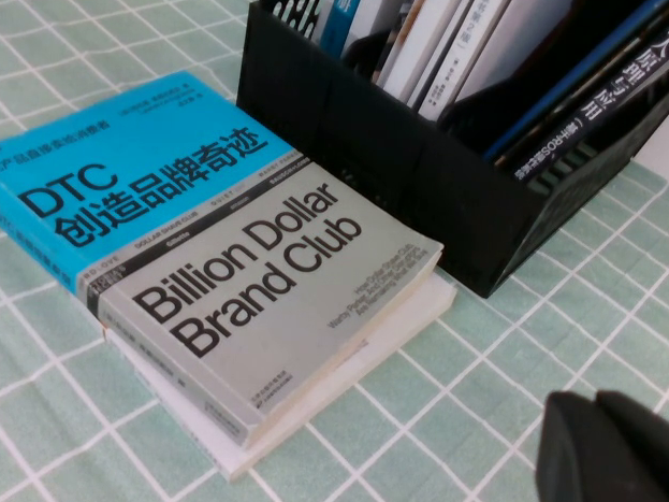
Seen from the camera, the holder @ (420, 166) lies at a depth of 38 cm.
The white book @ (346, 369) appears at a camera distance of 33 cm.
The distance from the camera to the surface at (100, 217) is 34 cm.
